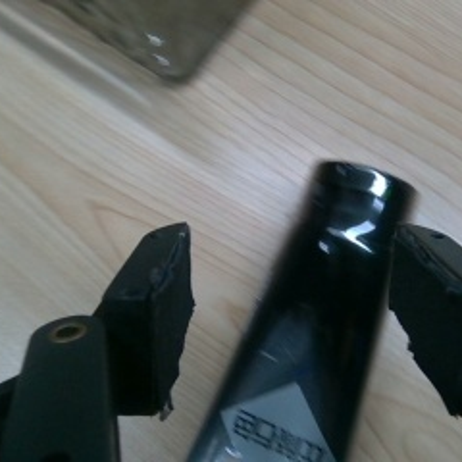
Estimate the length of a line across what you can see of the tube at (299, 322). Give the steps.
True size ~ 3.8 cm
Edges: (259, 304), (370, 354)
Size in the image = sqrt((370 - 259)**2 + (354 - 304)**2) = 122 px
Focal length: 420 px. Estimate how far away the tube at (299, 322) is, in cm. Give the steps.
Depth = focal length * true size / size in the image = 420 * 3.8 / 122 = 13.1 cm
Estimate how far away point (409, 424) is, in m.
0.151
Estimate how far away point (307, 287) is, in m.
0.133
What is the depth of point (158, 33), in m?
0.180
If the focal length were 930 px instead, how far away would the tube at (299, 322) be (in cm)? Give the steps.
Depth = focal length * true size / size in the image = 930 * 3.8 / 122 = 29.0 cm
